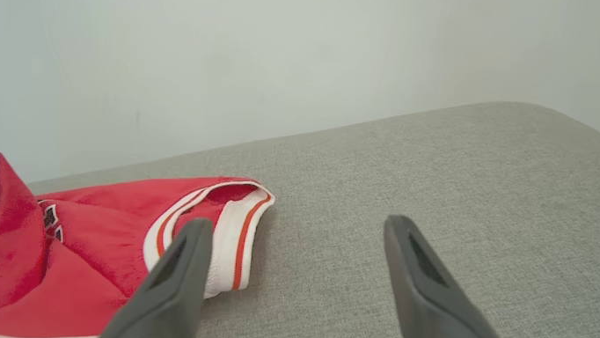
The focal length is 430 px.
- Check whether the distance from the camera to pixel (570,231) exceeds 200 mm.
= yes
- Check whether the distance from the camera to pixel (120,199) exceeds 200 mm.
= yes
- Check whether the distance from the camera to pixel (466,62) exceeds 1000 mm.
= no
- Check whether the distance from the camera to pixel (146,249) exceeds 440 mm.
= no
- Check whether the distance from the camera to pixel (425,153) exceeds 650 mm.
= no
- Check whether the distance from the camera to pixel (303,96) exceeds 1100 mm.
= no
